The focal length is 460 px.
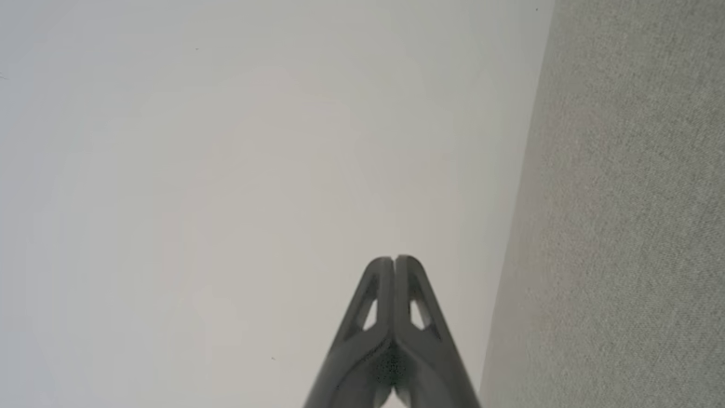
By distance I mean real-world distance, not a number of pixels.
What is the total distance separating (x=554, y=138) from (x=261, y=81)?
33.9 centimetres

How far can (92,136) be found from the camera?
538 millimetres

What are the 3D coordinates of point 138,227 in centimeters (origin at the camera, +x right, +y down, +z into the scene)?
(-28.0, 2.9, 59.6)

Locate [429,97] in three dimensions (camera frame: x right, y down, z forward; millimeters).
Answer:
(82, -129, 549)

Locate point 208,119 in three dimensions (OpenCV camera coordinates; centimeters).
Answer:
(-17.5, -9.7, 53.8)

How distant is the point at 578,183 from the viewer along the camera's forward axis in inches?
10.52

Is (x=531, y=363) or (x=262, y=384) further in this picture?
(x=262, y=384)

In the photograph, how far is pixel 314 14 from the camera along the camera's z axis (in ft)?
1.668

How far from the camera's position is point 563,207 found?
0.945 ft

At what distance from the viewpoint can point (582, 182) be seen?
0.262 m

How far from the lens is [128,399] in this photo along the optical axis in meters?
0.717

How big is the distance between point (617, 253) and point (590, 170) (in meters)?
0.051

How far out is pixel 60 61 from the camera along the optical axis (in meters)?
0.497

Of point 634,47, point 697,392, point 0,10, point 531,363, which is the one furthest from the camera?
point 0,10

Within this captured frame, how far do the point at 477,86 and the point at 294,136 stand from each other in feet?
0.763

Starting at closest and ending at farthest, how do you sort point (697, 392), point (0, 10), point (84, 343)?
point (697, 392) < point (0, 10) < point (84, 343)

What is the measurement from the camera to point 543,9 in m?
0.519

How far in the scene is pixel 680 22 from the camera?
17.4 centimetres

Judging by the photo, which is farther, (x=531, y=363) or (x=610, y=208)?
(x=531, y=363)

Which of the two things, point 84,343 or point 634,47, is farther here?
point 84,343

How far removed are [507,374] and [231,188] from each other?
1.228ft

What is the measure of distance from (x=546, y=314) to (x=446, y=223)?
304 millimetres

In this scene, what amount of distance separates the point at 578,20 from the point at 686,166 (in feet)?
0.467
